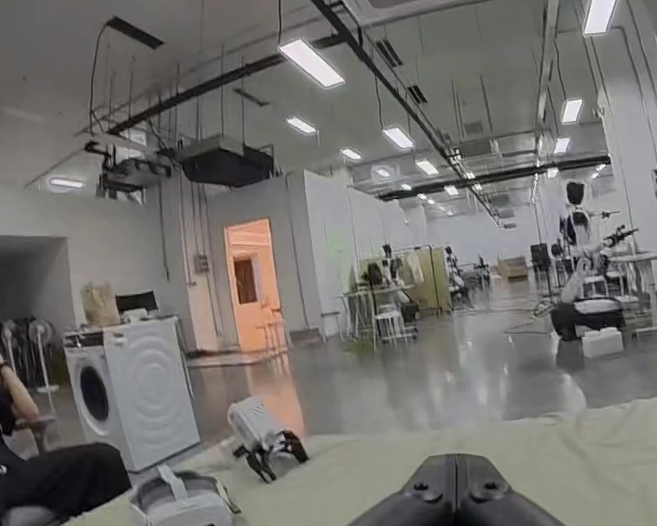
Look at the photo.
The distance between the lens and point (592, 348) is 2.90 meters.
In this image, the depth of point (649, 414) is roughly 0.73 meters.
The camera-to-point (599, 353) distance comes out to 2.87 meters.
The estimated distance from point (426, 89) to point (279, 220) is 3.73 meters.
